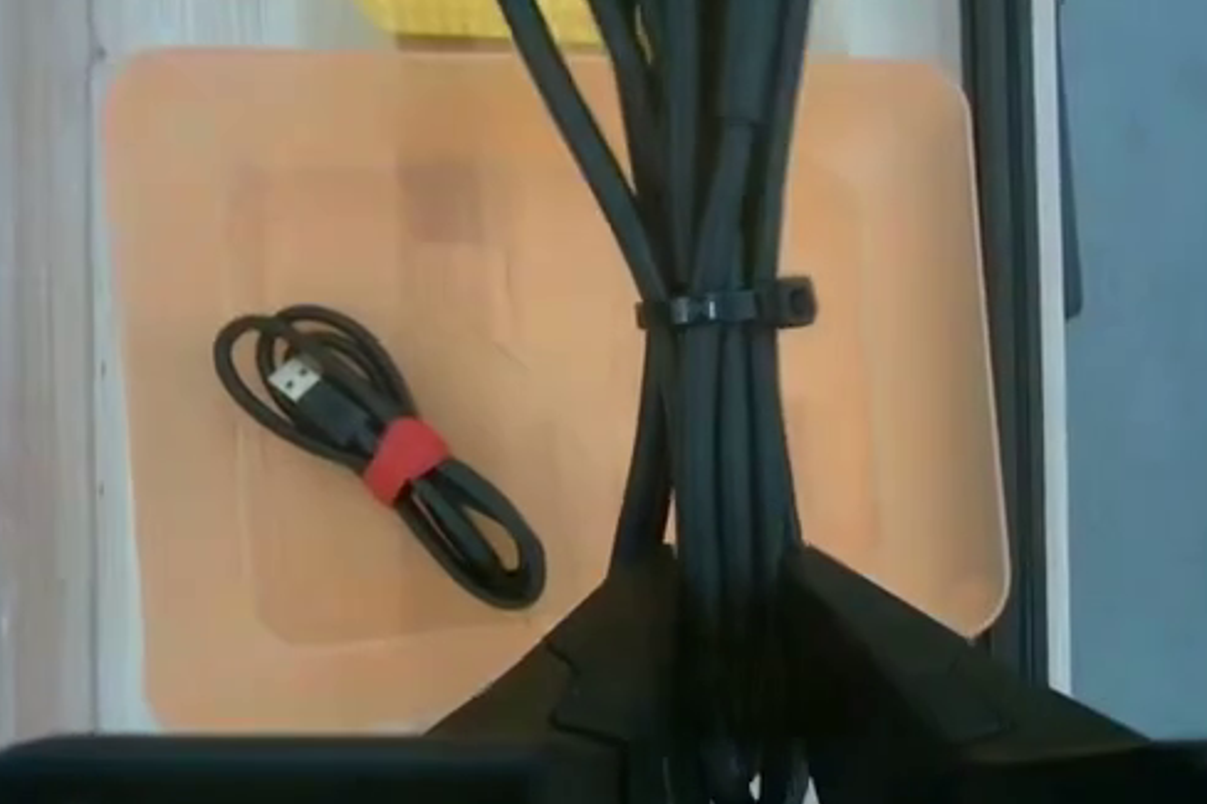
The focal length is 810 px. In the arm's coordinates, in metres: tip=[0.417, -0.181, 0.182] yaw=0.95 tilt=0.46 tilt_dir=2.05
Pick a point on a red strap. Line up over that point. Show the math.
Red strap: at (411, 451)
Going straight down, the gripper lands at: (733, 574)
Offset right in the picture ≈ -0.055 m
Offset up in the picture ≈ 0.021 m
Picture right, in the arm's axes = (cos(yaw), sin(yaw)) = (cos(0.95), sin(0.95)) = (0.582, 0.813)
Picture up, in the arm's axes = (-sin(yaw), cos(yaw)) = (-0.813, 0.582)
Move = offset right × picture right + offset up × picture up = -0.055 × (0.582, 0.813) + 0.021 × (-0.813, 0.582) = (-0.049, -0.032) m
New position = tip + move = (0.417, -0.181) + (-0.049, -0.032) = (0.368, -0.213) m
Length of the move = √((-0.049)² + (-0.032)²) = 0.059 m
Already lined up (within 0.02 m)? 0.059 ≥ 0.02, so no
